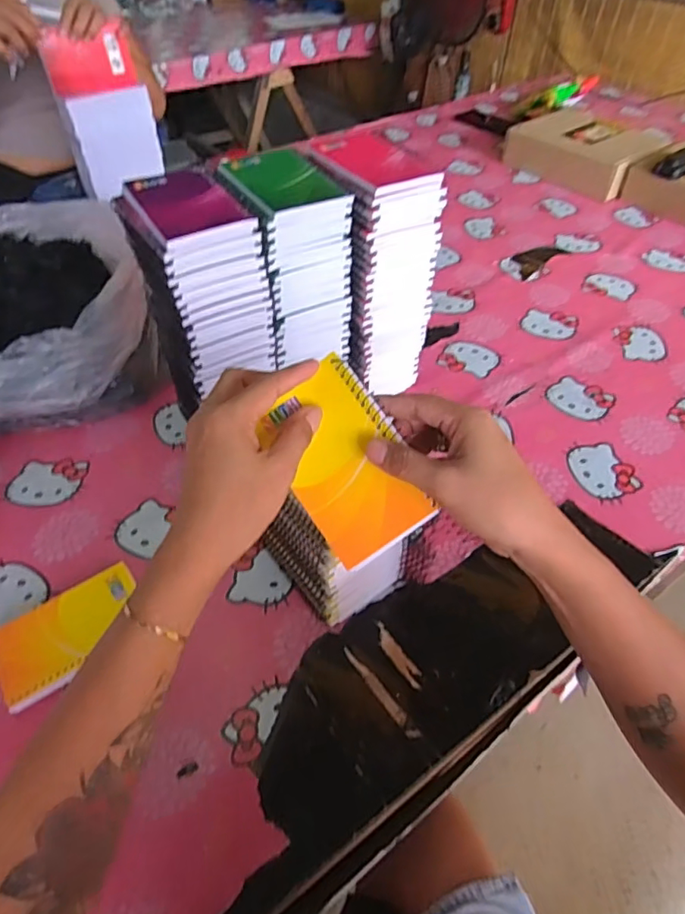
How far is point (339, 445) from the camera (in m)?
0.370
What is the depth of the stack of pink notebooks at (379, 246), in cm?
66.0
